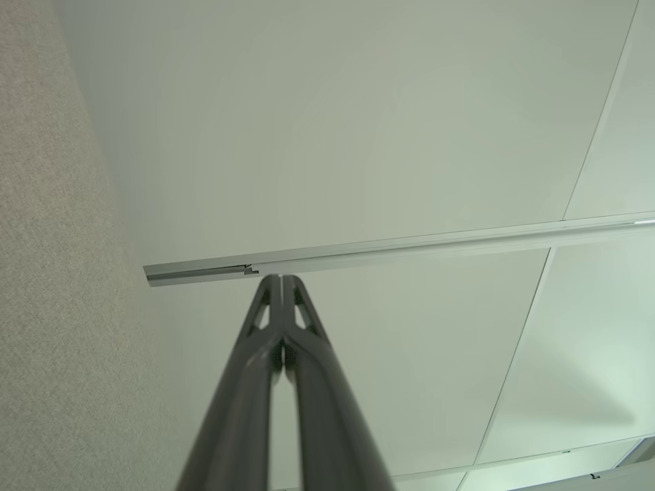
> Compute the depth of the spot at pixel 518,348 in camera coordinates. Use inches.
37.3 in
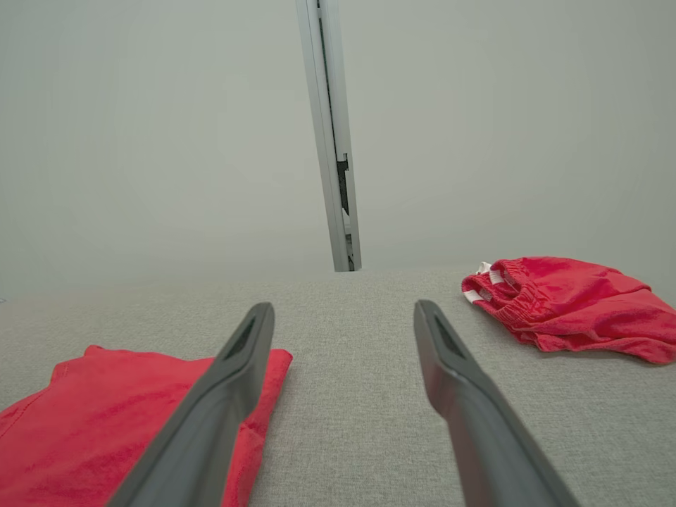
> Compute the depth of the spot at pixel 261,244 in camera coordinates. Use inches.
31.5 in
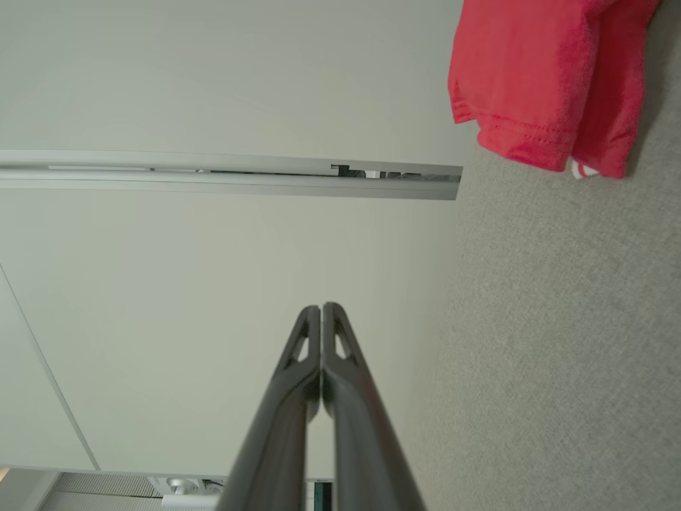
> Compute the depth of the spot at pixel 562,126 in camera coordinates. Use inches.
6.1 in
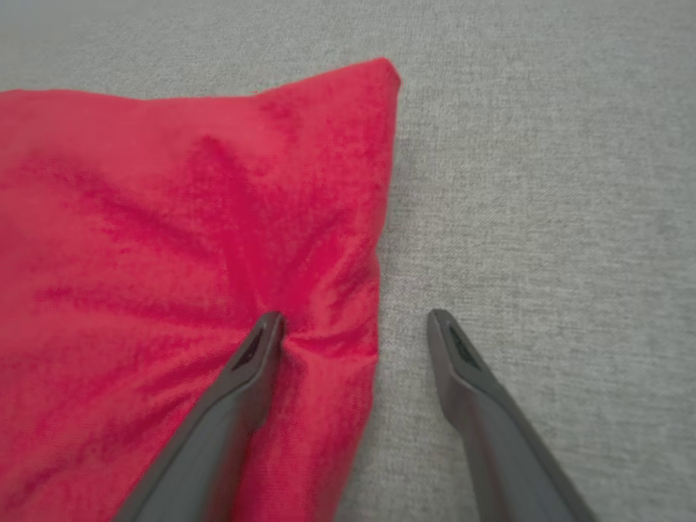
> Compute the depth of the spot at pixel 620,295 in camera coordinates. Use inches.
3.7 in
